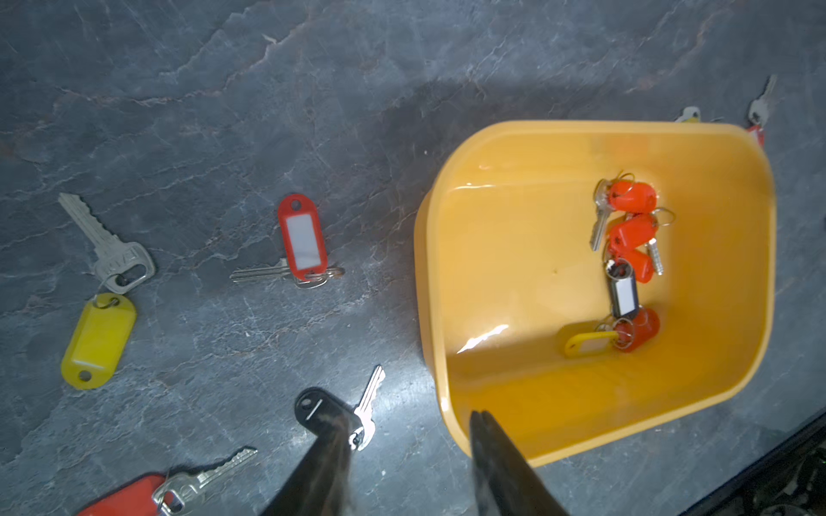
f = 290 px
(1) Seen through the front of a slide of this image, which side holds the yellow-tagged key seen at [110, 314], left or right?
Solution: left
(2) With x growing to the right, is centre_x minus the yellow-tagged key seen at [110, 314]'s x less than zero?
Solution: no
